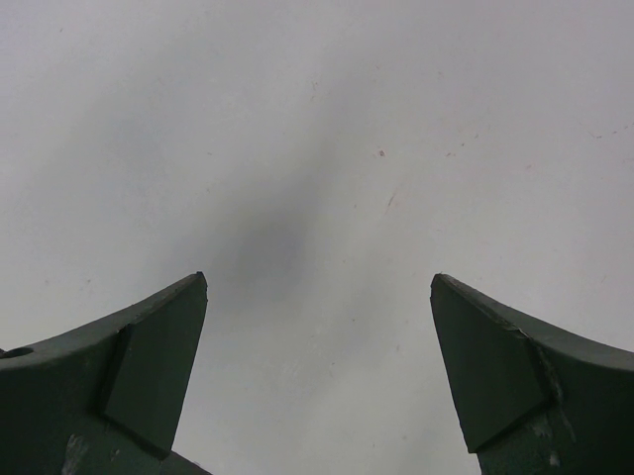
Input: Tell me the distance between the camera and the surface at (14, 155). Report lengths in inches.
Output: 9.2
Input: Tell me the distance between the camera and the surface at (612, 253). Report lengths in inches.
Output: 13.3
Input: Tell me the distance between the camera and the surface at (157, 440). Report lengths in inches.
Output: 4.1
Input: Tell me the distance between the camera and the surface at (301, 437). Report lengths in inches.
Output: 10.3
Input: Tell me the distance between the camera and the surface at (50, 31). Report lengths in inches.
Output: 9.7
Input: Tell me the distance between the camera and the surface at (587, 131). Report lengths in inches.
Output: 13.5
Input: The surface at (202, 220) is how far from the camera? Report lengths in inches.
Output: 10.2
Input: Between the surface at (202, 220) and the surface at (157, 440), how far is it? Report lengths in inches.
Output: 6.7
